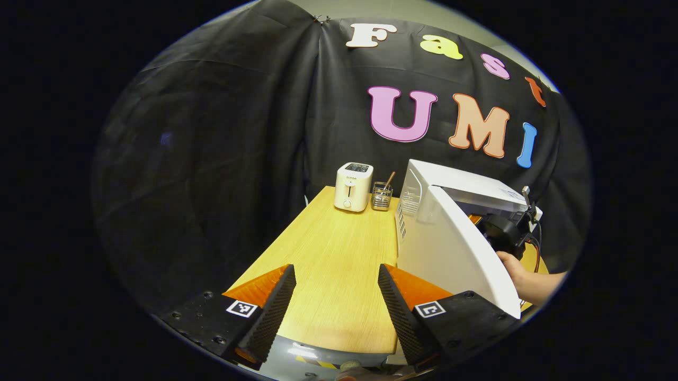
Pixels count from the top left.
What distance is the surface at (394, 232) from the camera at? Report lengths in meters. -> around 0.528m
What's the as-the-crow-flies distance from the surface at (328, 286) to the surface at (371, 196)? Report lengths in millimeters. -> around 534mm
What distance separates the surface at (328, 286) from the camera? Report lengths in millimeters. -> around 311mm
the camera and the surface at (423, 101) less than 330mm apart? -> nope
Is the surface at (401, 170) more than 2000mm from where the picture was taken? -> nope
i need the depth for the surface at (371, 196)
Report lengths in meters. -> around 0.769m
